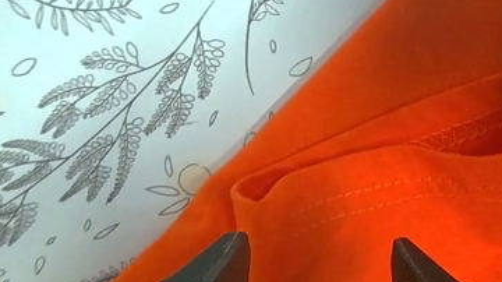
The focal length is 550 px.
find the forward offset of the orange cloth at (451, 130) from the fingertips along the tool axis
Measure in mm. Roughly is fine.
45
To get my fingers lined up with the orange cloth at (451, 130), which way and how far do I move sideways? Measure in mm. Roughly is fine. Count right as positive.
+44
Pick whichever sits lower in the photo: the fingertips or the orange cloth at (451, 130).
the fingertips
